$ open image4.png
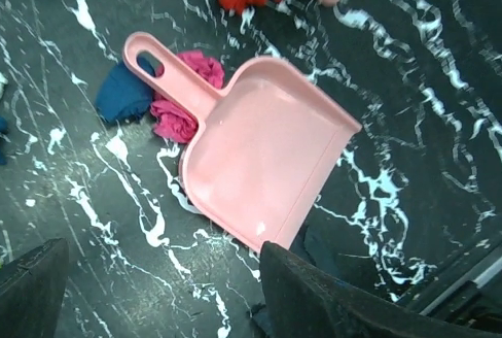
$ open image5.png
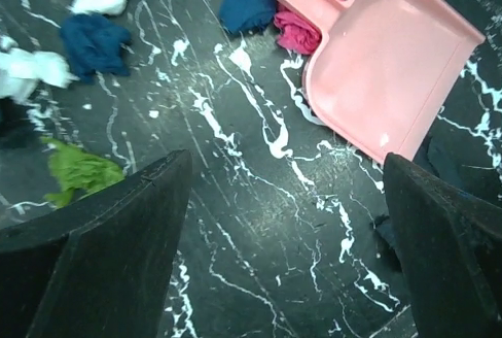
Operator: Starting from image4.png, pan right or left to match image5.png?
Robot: left
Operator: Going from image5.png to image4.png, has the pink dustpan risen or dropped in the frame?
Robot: dropped
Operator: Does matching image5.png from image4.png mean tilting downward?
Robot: yes
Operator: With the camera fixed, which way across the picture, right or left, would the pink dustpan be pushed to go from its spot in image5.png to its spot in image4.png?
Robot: left
